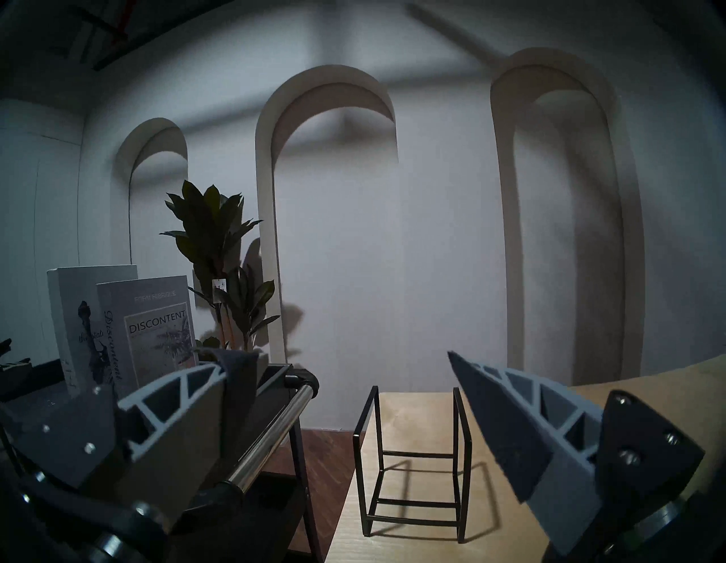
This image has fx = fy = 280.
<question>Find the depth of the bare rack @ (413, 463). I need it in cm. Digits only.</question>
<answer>39.9</answer>
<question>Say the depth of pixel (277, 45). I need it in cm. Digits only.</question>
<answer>144.9</answer>
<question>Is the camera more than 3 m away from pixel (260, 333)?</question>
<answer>nope</answer>
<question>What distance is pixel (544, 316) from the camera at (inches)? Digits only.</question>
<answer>57.6</answer>
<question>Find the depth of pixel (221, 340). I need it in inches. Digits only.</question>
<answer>57.6</answer>
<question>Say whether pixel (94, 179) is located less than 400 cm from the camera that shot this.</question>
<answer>yep</answer>
